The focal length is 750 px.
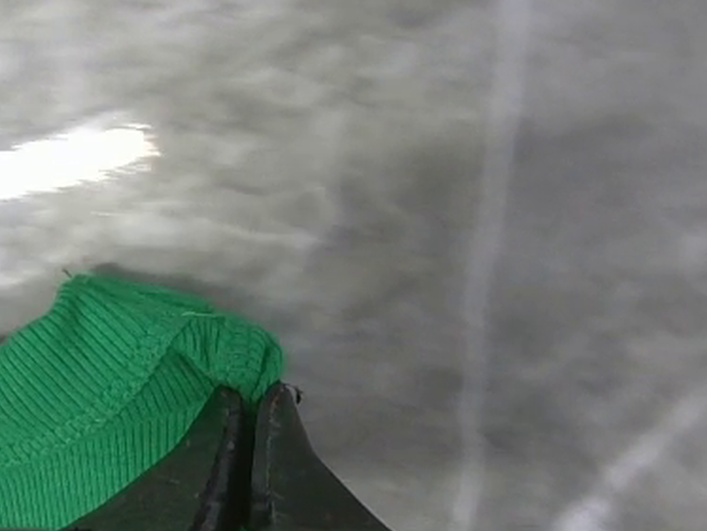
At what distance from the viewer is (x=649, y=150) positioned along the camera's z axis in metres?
0.15

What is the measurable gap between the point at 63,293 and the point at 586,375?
10.9 cm

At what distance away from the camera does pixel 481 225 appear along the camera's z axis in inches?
5.92

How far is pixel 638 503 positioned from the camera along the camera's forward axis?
167 millimetres

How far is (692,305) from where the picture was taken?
0.520 ft

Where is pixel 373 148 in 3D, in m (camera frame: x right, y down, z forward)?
(0.003, -0.022, 0.145)

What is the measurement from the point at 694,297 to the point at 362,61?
83 mm

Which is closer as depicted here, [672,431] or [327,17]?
[327,17]

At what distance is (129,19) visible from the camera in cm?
13.6

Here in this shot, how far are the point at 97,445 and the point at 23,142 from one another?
62mm

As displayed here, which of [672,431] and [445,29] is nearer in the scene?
[445,29]

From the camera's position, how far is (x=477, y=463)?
16.1 cm

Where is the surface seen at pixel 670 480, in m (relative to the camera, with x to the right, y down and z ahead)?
(0.069, 0.047, 0.166)

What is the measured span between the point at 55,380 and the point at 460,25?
0.10 metres

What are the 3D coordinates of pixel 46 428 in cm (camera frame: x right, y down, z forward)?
(-6.3, 3.3, 14.5)

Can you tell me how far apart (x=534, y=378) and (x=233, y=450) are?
76mm

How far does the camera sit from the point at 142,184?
142mm

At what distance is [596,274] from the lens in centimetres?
15.5

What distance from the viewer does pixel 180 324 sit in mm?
144
